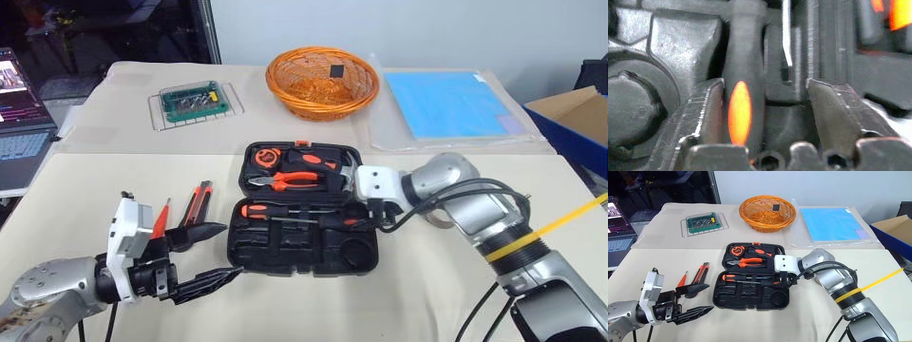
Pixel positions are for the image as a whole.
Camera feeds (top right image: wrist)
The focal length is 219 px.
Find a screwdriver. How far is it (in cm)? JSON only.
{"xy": [741, 98], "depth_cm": 9.6}
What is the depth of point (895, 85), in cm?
12.5
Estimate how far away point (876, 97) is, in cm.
12.2
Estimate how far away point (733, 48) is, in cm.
10.6
